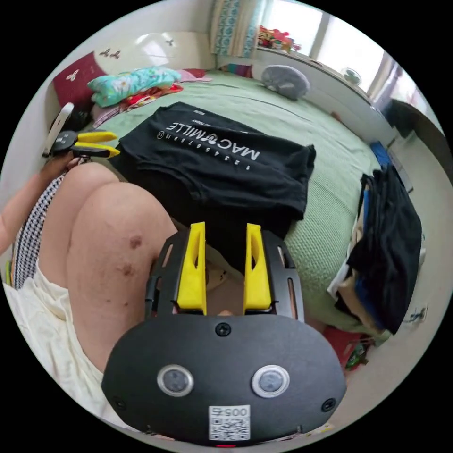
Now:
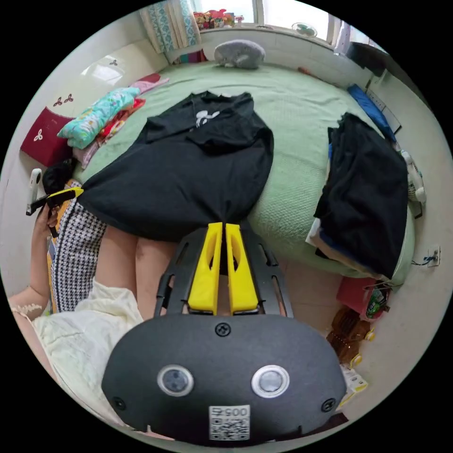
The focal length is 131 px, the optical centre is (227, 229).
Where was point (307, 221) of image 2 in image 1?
[334, 267]
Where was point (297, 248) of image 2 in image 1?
[314, 296]
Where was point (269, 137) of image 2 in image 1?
[311, 164]
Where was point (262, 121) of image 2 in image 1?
[302, 146]
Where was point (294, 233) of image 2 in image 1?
[318, 279]
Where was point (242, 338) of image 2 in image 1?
on the gripper
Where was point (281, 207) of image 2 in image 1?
[314, 245]
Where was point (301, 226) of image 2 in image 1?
[328, 272]
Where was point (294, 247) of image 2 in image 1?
[313, 295]
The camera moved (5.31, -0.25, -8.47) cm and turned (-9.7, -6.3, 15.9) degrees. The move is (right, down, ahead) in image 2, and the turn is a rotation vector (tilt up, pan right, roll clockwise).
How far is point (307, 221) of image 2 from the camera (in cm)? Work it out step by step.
In image 1: (334, 267)
Lens distortion: too large to triangulate
Estimated depth ≈ 25.6 cm
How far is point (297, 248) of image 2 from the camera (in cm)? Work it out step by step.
In image 1: (314, 296)
Lens distortion: too large to triangulate
Estimated depth ≈ 27.4 cm
